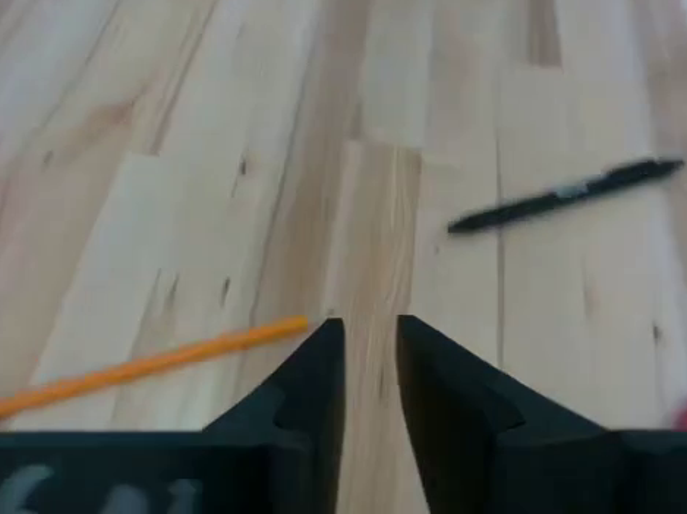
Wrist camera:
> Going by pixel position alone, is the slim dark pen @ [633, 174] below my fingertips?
No.
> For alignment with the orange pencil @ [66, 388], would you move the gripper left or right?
That's left.
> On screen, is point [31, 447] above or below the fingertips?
Point [31, 447] appears below the fingertips in the picture.
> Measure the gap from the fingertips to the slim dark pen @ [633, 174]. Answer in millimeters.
234 millimeters, roughly.
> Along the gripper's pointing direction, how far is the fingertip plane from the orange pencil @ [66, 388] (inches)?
Approximately 3.4 inches.
